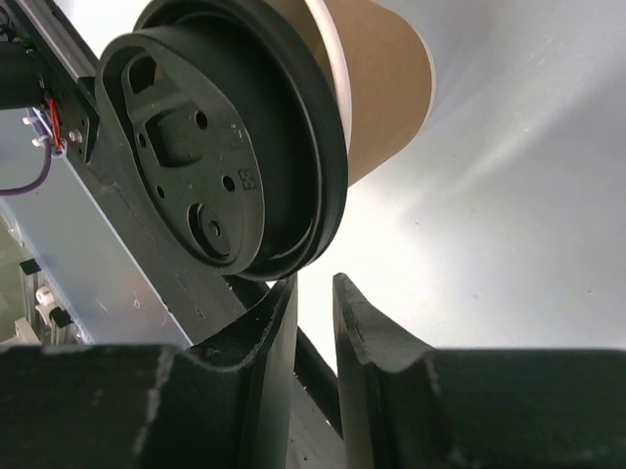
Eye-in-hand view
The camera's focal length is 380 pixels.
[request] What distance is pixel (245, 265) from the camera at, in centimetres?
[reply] 11.1 centimetres.
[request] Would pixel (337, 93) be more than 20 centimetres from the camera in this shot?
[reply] No.
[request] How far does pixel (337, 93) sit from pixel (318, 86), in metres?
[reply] 0.006 metres.
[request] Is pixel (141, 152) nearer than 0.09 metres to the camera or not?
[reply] No.
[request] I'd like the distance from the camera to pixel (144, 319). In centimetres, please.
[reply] 47.0 centimetres.
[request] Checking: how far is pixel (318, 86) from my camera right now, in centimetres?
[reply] 9.1 centimetres.
